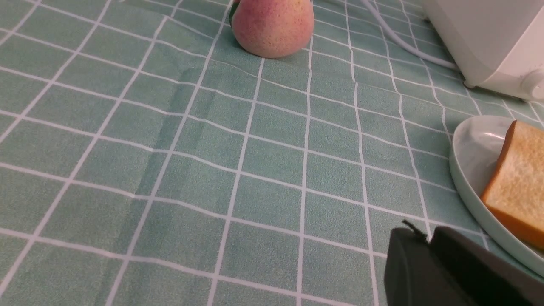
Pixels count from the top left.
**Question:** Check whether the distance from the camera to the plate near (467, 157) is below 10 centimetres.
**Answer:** No.

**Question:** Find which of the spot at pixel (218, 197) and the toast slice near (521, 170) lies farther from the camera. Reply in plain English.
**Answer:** I'd go with the toast slice near (521, 170).

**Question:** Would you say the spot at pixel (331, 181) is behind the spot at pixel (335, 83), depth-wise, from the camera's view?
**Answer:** No.

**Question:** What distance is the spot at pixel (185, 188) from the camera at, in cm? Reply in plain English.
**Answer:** Estimated at 22.9 centimetres.

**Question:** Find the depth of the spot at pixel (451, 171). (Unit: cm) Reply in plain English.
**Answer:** The camera is 31.2 centimetres from the spot at pixel (451, 171).

